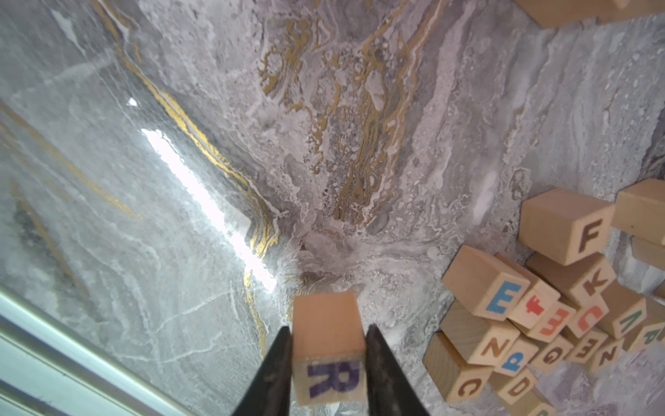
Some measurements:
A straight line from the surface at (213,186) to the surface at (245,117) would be 0.03 m long.
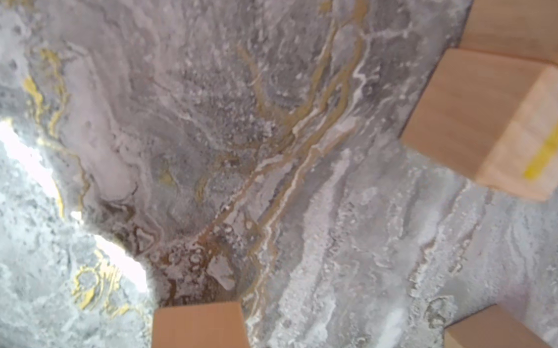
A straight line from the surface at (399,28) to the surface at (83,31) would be 0.09 m long.
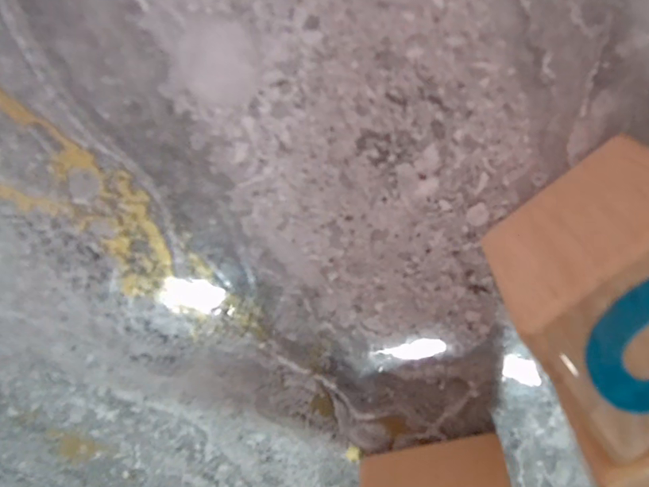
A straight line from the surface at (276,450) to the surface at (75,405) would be 0.04 m long.
